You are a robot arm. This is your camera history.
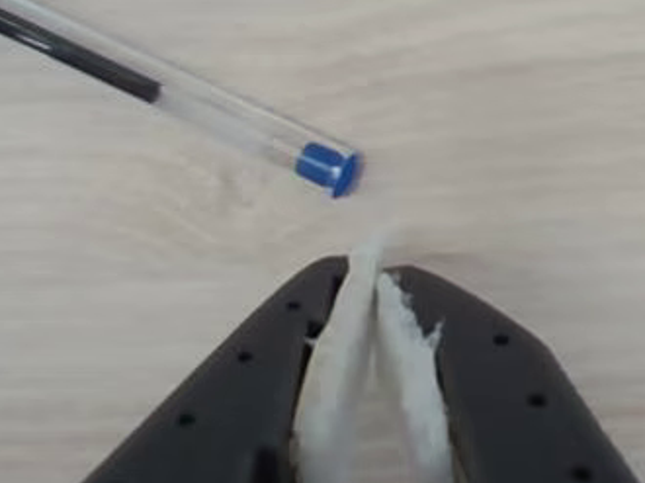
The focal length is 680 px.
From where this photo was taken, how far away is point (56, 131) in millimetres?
Approx. 133 mm.
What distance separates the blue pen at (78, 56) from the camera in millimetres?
Approx. 132 mm.
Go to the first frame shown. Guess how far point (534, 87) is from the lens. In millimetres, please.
Approx. 119 mm.
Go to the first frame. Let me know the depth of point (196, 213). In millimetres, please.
Approx. 128 mm.
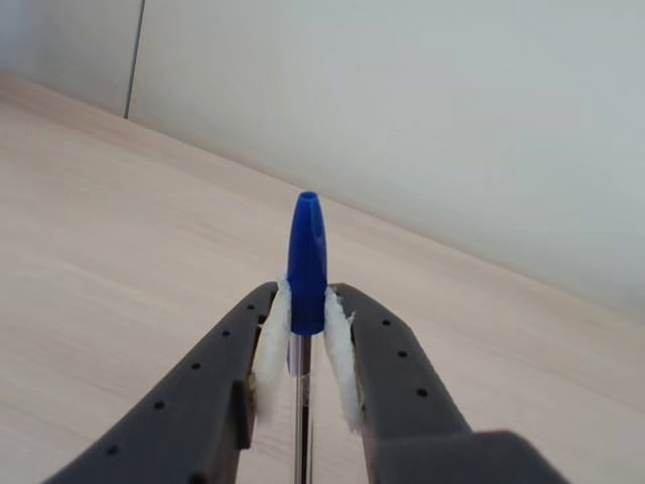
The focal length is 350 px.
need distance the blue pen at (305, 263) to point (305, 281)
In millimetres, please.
Approx. 6 mm.
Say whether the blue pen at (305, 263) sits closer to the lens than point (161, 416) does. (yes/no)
No.
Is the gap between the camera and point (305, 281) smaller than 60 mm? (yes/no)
No.
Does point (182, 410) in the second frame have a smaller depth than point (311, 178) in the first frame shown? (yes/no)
Yes.
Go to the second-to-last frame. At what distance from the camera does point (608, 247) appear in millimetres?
Approx. 116 mm.
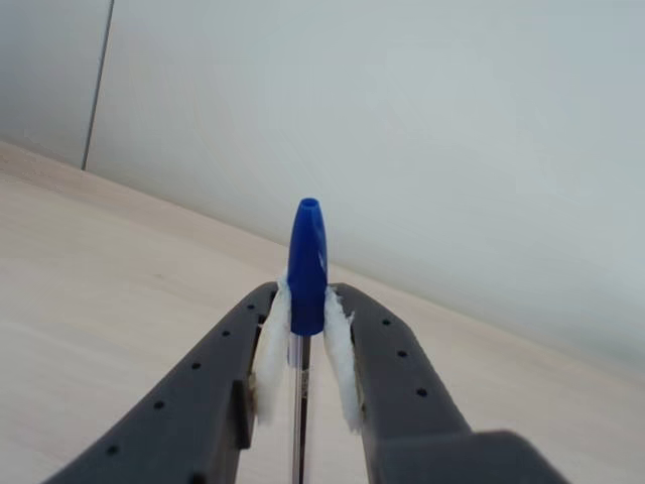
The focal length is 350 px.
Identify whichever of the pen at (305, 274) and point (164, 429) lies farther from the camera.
The pen at (305, 274).
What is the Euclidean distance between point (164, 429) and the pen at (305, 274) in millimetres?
Approx. 60 mm.
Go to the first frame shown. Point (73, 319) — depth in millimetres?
Approx. 132 mm.
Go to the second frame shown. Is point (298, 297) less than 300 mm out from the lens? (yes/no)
Yes.
